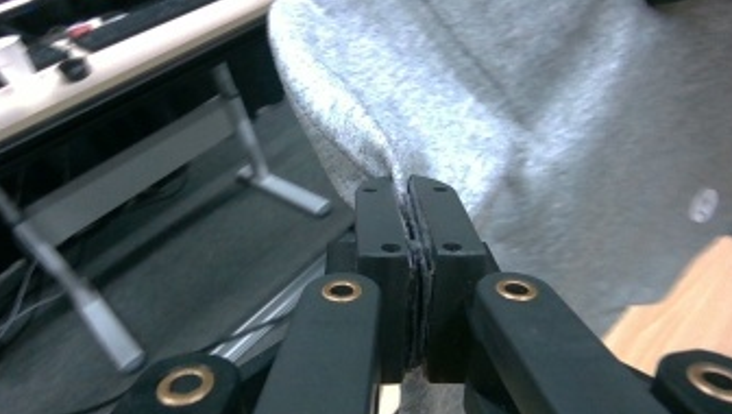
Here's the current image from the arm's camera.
Prompt: i need the depth for the point at x=203, y=5
Tell me briefly.
Response: Maybe 4.2 ft.

Prompt: What is the true 3D distance from the point at x=96, y=284 to the point at x=659, y=64? Tell me briefly.
Response: Straight line: 5.9 ft.

Prompt: Out of the point at x=325, y=203 and the point at x=645, y=371, which one is the farther away? Answer in a sentence.
Response: The more distant is the point at x=325, y=203.

Prompt: Quick one: depth of the point at x=96, y=284? Answer in a sentence.
Response: I'd estimate 5.2 ft.

Prompt: how far away is the point at x=208, y=114 from the point at x=325, y=203
Tell me briefly.
Response: 1.7 ft or so.

